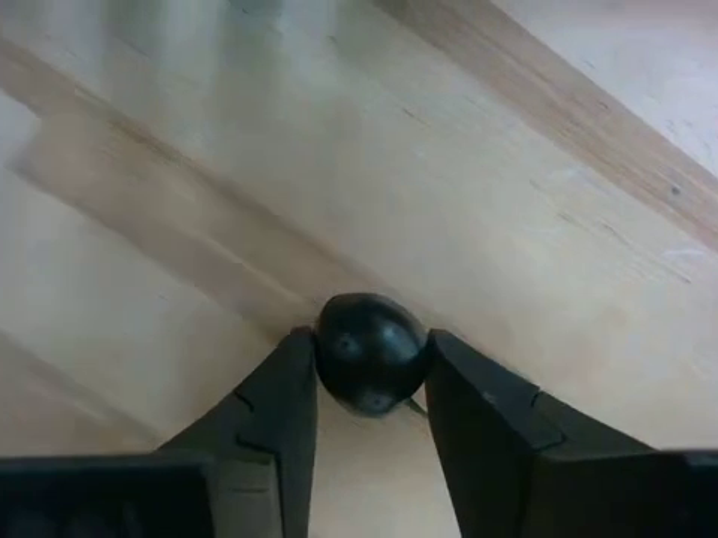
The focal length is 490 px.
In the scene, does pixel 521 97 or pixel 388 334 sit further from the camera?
pixel 521 97

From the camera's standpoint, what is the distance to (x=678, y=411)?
0.422 ft

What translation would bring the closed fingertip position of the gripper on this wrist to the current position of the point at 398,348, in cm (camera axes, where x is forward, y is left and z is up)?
(-1.1, -0.3, 0.3)

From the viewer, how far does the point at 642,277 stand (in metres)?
0.128

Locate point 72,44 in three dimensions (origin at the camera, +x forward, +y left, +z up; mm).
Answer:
(107, 65, 51)

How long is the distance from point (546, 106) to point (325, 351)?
0.272ft

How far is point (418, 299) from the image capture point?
0.118 meters

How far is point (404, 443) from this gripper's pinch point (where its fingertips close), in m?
0.025

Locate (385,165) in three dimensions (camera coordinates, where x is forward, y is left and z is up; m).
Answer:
(0.118, -0.006, 0.025)

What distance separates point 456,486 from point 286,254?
0.060 metres

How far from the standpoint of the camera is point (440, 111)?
0.120 metres

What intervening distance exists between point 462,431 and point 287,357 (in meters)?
0.033

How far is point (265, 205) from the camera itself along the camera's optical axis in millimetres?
113

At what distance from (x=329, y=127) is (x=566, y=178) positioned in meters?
0.061

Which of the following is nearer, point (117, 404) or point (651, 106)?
point (117, 404)

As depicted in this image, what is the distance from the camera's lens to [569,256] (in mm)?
124

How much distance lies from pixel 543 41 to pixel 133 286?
11.6 cm

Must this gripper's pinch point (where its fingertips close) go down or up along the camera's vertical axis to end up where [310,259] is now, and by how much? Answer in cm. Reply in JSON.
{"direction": "up", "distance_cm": 2.1}

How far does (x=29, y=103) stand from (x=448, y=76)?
0.098m

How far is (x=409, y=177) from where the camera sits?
4.66 inches

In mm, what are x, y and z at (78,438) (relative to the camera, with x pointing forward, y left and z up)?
(105, 63, -38)

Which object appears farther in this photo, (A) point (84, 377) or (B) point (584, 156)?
(B) point (584, 156)

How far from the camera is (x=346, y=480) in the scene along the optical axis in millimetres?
115

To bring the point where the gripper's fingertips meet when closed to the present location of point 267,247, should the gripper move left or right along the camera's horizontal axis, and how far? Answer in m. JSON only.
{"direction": "left", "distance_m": 0.026}

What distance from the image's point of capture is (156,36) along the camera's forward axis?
110 mm
